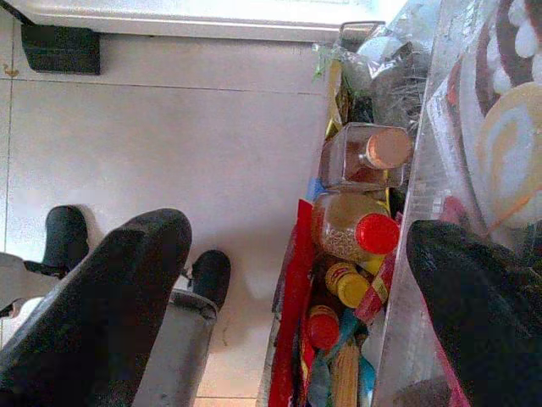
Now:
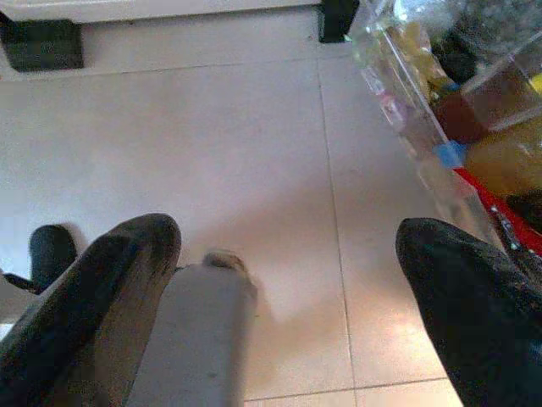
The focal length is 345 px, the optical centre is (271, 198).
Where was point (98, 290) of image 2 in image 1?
on the gripper
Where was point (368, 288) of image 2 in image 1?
hidden
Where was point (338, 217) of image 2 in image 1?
hidden
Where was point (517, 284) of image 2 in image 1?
on the gripper
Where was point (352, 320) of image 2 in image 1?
hidden
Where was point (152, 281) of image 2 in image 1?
on the gripper
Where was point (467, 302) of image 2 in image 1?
on the gripper
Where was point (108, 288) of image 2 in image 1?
on the gripper
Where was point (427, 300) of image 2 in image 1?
on the gripper
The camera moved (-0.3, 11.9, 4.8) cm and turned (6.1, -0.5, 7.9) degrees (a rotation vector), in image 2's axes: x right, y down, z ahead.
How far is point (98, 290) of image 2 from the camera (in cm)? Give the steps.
Same point in image 1: it moves with the camera, so can't triangulate
Depth by eye ~ 6.3 cm
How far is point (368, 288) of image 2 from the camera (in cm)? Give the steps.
Same point in image 1: hidden, so can't triangulate
Depth by eye ~ 59.2 cm
